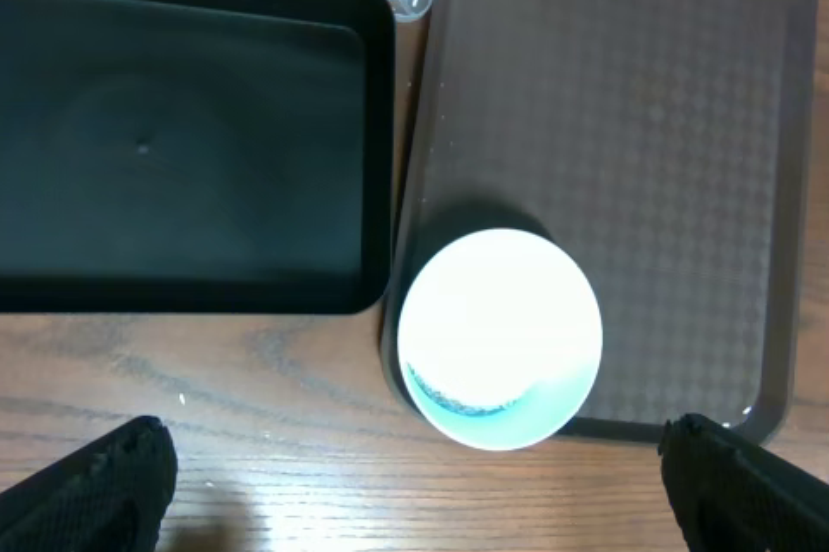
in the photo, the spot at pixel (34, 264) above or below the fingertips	above
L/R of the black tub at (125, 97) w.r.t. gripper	left
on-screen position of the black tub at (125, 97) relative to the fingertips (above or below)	above
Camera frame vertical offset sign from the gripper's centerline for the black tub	up
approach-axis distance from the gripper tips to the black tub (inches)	9.5
